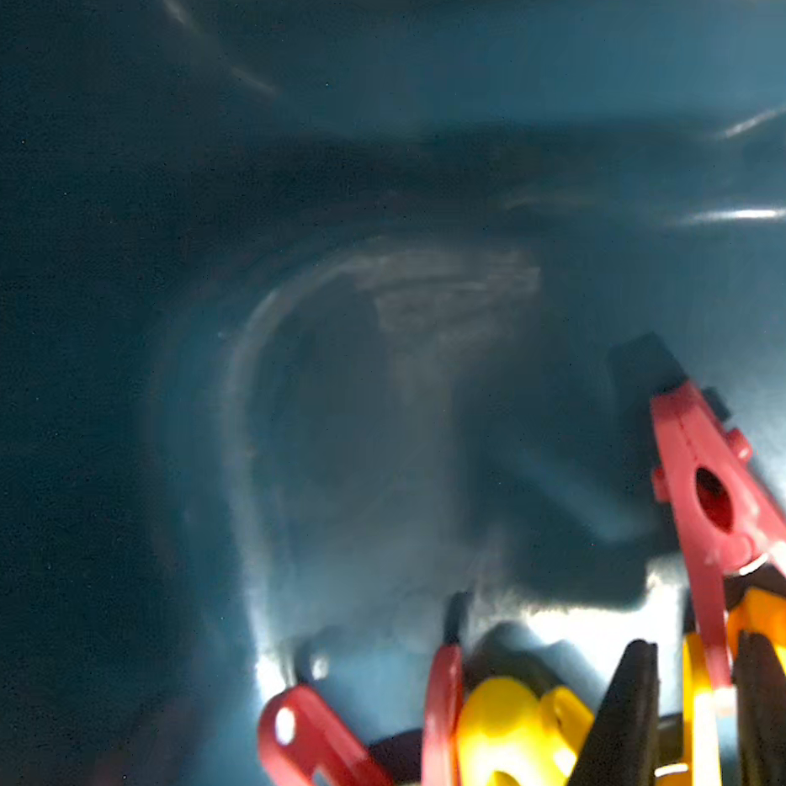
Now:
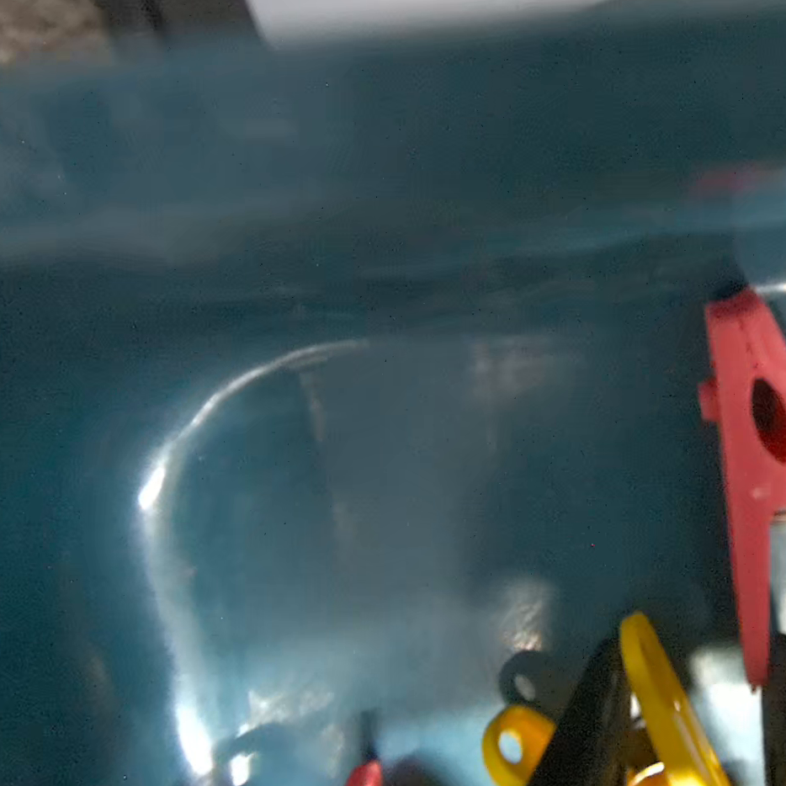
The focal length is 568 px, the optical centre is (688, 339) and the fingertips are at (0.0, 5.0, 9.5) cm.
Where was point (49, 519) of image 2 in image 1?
[131, 389]
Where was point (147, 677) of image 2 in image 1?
[215, 560]
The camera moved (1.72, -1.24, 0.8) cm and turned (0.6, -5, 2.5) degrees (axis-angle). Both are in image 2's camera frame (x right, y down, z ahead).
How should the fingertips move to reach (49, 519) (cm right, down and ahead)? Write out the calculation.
Same point in image 1: (131, 389)
Lens distortion: small
Without the rotation = (131, 389) rotated by (-0.6, 5, -2.5) degrees = (223, 412)
Parallax in x = 223 − 49 = 174 px
Pixels from centre = 223 − 688 = -465 px
Depth = (focal length × move right − pixels from centre × move ahead) / parallax = (568 × 1.72 − (-465) × 0.8) / 174 = (976.96 − (-372)) / 174 = 1348.96 / 174 = 7.8 cm
Right of the camera ≈ -8.8 cm
Down from the camera ≈ 2.3 cm
From the fingertips = (right, down, depth) − fingertips = (-8.8, 2.3, 7.8) − (0.0, 5.0, 9.5) = (-8.8, -2.7, -1.7) cm
Between the fingers? no
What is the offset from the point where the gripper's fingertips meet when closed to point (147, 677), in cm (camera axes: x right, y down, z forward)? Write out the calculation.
Same point in image 1: (215, 560)
Lens distortion: small
Without the rotation = (215, 560) rotated by (-0.6, 5, -2.5) degrees = (301, 571)
Parallax in x = 301 − 147 = 154 px
Pixels from centre = 301 − 688 = -387 px
Depth = (focal length × move right − pixels from centre × move ahead) / parallax = (568 × 1.72 − (-387) × 0.8) / 154 = (976.96 − (-309.6)) / 154 = 1286.56 / 154 = 8.4 cm
Right of the camera ≈ -8.0 cm
Down from the camera ≈ 4.7 cm
From the fingertips = (right, down, depth) − fingertips = (-8.0, 4.7, 8.4) − (0.0, 5.0, 9.5) = (-8.0, -0.3, -1.1) cm
Between the fingers? no
